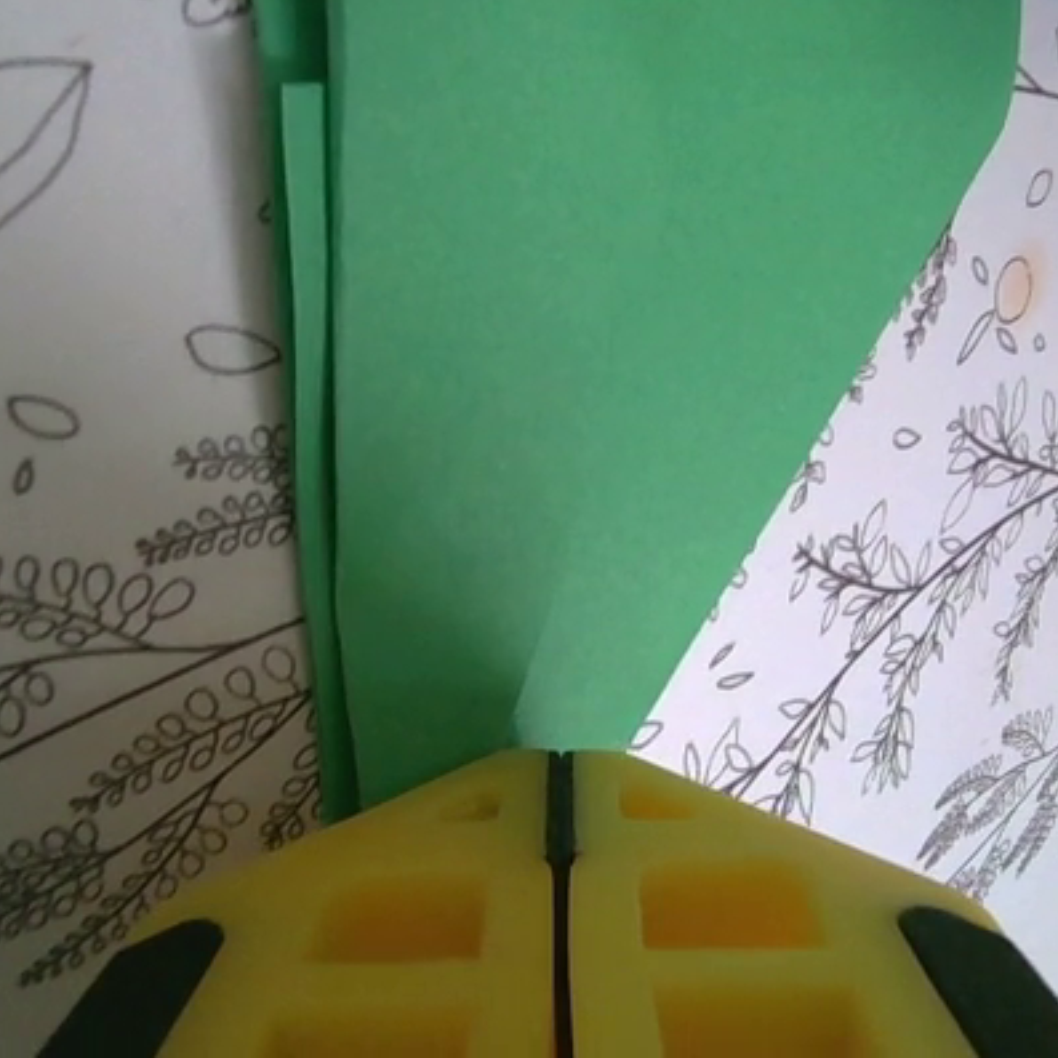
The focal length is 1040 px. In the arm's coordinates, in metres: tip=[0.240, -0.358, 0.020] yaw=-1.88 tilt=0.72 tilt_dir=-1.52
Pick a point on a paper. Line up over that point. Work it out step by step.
Paper: at (638, 259)
Spot straight below the gripper: (519, 773)
Offset right in the image: about 0.009 m
Offset up in the image: about 0.047 m
Image right, in the arm's axes = (cos(yaw), sin(yaw)) = (cos(-1.88), sin(-1.88)) = (-0.304, -0.953)
Image up, in the arm's axes = (-sin(yaw), cos(yaw)) = (0.953, -0.304)
Move = offset right * image right + offset up * image up = 0.009 * (-0.304, -0.953) + 0.047 * (0.953, -0.304) = (0.042, -0.023) m
Goal = tip + move = (0.240, -0.358) + (0.042, -0.023) = (0.282, -0.381) m
Distance to move = sqrt(0.042^2 + (-0.023)^2) = 0.048 m
Lined up before the move (within 0.02 m)? 0.048 >= 0.02, so no
